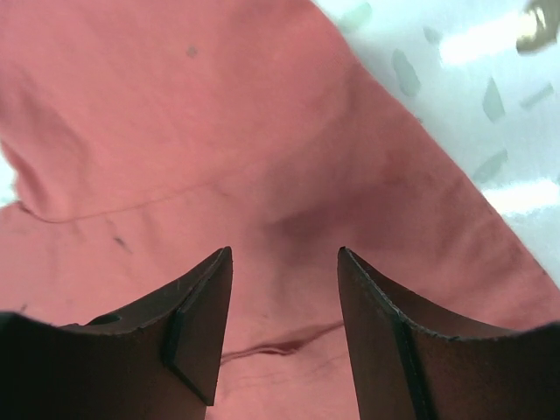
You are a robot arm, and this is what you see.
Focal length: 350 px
**Question:** Is pixel (431, 59) or the red cloth @ (220, 122) the nearer one?
**Answer:** Closer: pixel (431, 59)

**Question:** What is the distance between the camera and pixel (346, 374)?
**Answer:** I'd estimate 0.19 m.

**Question:** what is distance of pixel (327, 148) to the camera
**Answer:** The camera is 0.15 m from pixel (327, 148).

